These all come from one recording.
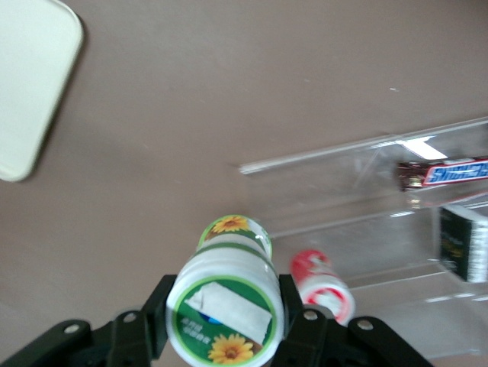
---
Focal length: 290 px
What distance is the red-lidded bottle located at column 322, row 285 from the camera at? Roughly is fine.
11in.
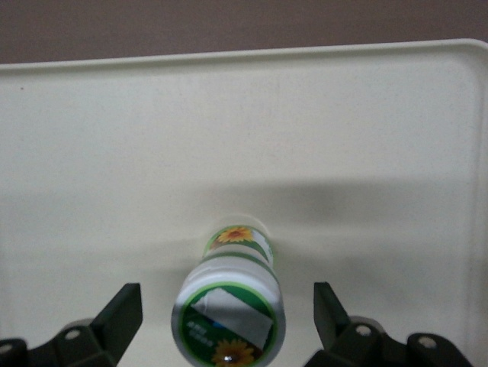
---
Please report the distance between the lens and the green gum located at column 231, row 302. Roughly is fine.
5in.
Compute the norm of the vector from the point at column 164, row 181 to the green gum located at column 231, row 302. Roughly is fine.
4in.
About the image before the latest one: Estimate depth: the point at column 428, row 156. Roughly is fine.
17in.
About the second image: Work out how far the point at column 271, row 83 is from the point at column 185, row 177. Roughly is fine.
3in.
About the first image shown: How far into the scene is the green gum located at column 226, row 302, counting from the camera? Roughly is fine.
5in.
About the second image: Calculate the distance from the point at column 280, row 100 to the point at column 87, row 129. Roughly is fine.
5in.
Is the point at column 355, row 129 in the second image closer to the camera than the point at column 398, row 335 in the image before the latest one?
Nope.
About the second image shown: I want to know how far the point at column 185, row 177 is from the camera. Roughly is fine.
8in.
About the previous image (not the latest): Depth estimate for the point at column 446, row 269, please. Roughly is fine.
14in.
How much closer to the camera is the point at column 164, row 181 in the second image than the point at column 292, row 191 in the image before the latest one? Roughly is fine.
9in.
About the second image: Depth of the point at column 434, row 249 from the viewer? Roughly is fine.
8in.
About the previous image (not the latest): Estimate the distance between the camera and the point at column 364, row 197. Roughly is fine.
18in.
